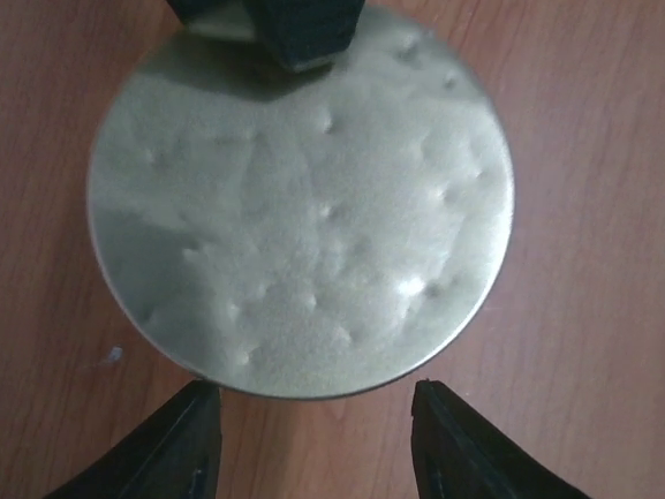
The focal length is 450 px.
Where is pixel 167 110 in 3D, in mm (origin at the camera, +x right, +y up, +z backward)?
(-32, 27, -85)

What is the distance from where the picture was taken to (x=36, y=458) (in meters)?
0.145

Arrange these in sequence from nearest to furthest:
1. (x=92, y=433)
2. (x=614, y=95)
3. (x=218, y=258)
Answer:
(x=218, y=258), (x=92, y=433), (x=614, y=95)

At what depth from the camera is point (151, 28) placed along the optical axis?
156 millimetres

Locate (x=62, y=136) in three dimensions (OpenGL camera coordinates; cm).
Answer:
(-9.4, 3.9, -15.2)

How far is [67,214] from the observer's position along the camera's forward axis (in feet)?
0.493

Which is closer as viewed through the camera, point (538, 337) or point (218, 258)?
point (218, 258)

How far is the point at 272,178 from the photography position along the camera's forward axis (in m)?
0.086

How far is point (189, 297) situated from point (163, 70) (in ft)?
0.146

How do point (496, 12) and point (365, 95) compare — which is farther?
point (496, 12)

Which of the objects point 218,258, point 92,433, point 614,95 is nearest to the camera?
point 218,258

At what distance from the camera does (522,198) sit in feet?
0.531

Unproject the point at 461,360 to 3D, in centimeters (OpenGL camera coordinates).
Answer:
(4.4, -3.8, -15.7)

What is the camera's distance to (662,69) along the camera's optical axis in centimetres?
16.9

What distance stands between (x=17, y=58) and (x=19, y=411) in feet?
0.401

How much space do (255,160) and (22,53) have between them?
0.127m

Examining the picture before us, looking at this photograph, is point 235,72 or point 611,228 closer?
point 235,72

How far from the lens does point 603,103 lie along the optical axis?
0.546 feet

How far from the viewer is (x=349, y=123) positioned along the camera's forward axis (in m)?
0.087

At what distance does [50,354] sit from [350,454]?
0.107 metres

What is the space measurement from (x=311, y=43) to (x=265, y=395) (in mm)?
64

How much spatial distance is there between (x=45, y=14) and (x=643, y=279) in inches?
9.16

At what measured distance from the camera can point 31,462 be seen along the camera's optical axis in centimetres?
14.4
